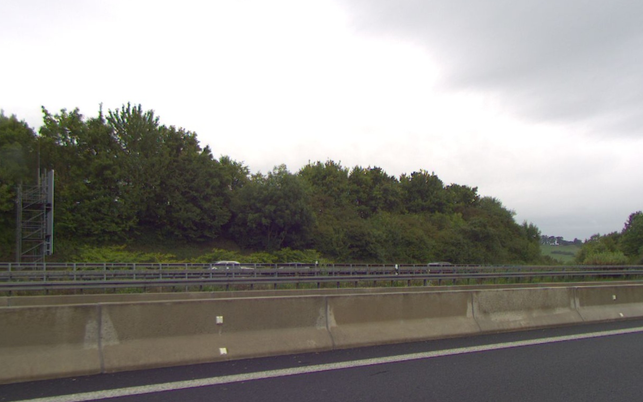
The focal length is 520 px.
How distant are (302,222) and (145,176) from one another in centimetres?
1591

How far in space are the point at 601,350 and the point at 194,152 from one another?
143 feet

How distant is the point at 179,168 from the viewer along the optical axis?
4702cm

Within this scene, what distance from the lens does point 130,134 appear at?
46566 mm

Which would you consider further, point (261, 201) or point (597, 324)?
point (261, 201)

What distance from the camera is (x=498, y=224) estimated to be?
7461 centimetres

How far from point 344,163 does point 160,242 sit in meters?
31.1

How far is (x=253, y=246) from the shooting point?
51176mm

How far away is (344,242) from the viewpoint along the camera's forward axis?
55736 mm

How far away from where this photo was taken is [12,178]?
40.0 meters

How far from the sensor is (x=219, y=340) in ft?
23.0

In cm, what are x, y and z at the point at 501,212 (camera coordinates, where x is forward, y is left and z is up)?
(7922, -2601, -172)

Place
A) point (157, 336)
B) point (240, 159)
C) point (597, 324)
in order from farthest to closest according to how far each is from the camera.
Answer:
point (240, 159) → point (597, 324) → point (157, 336)

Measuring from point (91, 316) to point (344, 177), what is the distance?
201 feet

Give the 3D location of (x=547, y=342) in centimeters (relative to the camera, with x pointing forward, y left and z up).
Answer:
(893, -373, -227)

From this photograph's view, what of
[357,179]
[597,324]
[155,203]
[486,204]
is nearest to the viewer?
[597,324]

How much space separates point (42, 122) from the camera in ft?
148

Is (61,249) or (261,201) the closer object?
(61,249)

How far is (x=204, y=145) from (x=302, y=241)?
13.8m

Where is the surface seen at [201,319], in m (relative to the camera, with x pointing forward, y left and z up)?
(6.96, 1.64, -1.57)

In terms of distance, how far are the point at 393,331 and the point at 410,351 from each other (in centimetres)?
103

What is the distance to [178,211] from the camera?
46302 mm

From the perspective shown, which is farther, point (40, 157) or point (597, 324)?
point (40, 157)
